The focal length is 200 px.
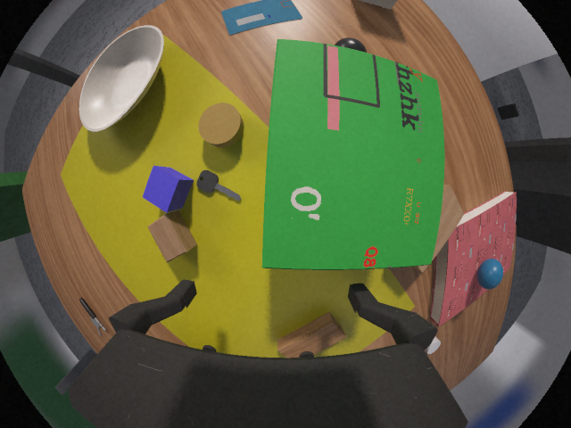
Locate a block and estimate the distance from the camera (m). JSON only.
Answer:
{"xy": [172, 235], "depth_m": 0.150}

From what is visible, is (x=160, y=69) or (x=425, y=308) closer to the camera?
(x=160, y=69)

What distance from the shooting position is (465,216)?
179 millimetres

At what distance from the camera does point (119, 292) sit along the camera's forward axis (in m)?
0.187

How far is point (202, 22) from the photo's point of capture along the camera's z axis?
140 mm

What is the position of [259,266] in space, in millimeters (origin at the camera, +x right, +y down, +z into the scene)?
(-25, 50, 184)

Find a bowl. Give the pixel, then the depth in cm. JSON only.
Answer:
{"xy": [120, 78], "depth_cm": 14.1}

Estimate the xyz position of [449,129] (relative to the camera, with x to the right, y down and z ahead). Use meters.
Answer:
(0.203, -0.105, 0.169)

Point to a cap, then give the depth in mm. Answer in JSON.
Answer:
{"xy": [221, 125], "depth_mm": 146}

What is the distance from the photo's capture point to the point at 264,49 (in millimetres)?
152

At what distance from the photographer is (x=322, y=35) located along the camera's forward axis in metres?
0.149

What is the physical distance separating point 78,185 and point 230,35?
10.91 inches

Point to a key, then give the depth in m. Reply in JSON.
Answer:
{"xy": [213, 185], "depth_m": 0.168}

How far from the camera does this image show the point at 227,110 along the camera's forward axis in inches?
5.69

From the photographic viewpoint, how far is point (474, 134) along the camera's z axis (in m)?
0.169

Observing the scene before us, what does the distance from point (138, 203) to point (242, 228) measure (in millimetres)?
121

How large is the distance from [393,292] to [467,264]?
113mm

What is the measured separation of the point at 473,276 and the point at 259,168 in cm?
31.4

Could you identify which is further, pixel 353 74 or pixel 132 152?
pixel 132 152

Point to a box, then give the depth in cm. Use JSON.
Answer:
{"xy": [351, 161], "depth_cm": 7.9}

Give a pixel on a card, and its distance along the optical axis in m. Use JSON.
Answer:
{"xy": [259, 14], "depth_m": 0.141}

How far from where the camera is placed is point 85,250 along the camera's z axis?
177mm
